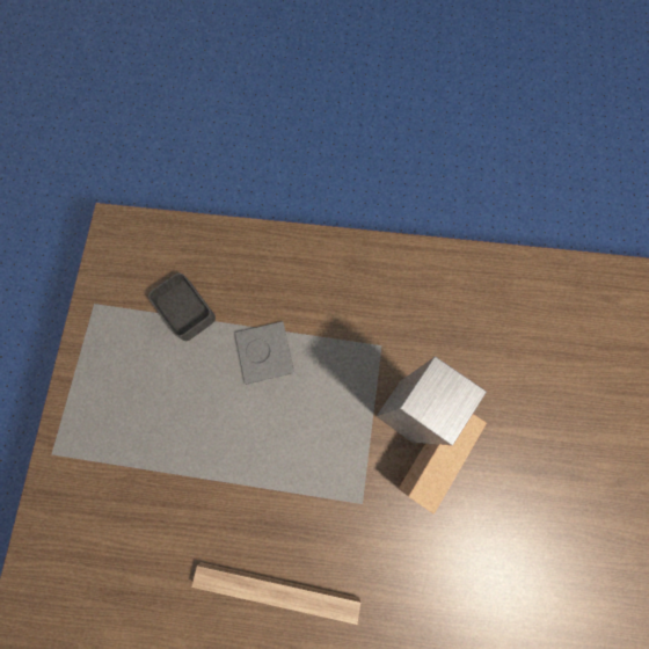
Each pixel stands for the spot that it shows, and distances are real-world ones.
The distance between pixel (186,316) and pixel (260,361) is 5.3 in.
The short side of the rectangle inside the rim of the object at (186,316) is 2.3 in.
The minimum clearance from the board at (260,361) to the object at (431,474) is 8.3 in.
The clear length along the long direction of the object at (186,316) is 3.2 in.
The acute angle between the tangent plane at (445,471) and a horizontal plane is 0°.
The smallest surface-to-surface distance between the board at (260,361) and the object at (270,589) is 9.6 in.
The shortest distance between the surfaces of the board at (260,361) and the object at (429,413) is 5.3 in.
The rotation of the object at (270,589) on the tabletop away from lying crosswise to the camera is 11°.
